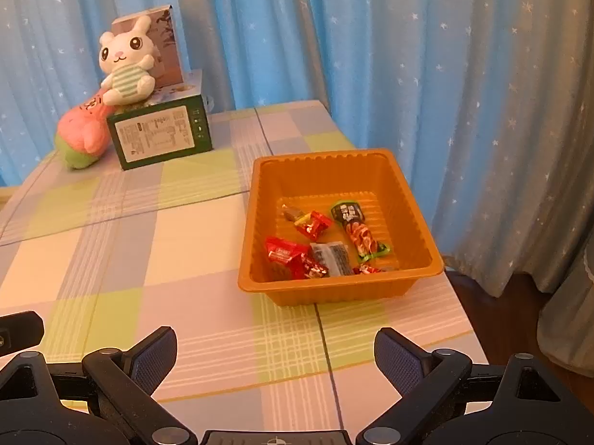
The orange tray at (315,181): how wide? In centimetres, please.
21.4 cm
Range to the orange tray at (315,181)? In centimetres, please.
56.0 cm
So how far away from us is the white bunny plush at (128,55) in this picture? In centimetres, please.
60.9 cm
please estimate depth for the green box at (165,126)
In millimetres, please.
679 mm
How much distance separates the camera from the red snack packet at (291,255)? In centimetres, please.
38.7 cm
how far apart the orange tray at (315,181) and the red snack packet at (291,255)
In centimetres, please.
21.1 cm
